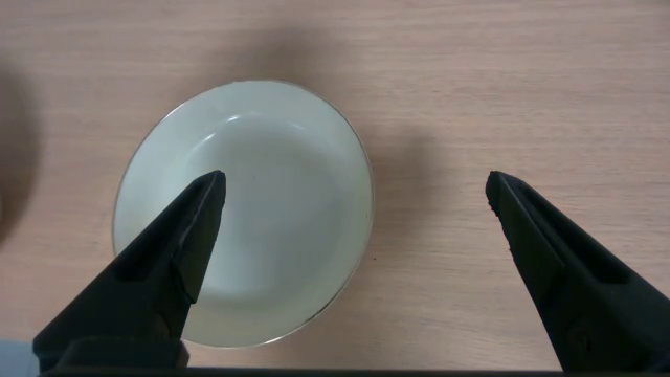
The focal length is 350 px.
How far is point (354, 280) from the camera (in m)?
0.194
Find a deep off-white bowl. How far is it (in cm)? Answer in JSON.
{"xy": [257, 130], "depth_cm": 22.9}
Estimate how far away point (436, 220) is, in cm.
20.0
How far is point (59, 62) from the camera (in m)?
0.283
